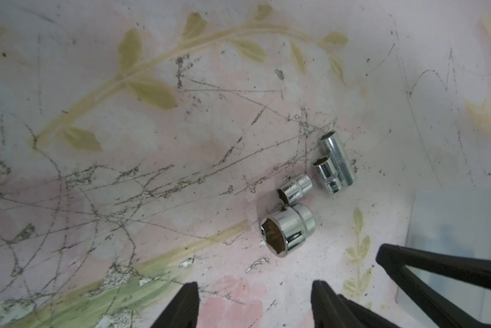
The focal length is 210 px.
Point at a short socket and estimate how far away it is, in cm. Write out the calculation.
Location: (296, 188)
Edges: (281, 199), (309, 177)
Apparent span = sqrt((309 - 281)^2 + (199 - 177)^2) = 36 px
True span: about 2.9 cm
Depth = focal length * true span / apparent span = 210 * 2.9 / 36 = 16.9 cm
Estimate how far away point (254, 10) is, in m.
0.166
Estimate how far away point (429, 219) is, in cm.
23.1
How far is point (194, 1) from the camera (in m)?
0.148
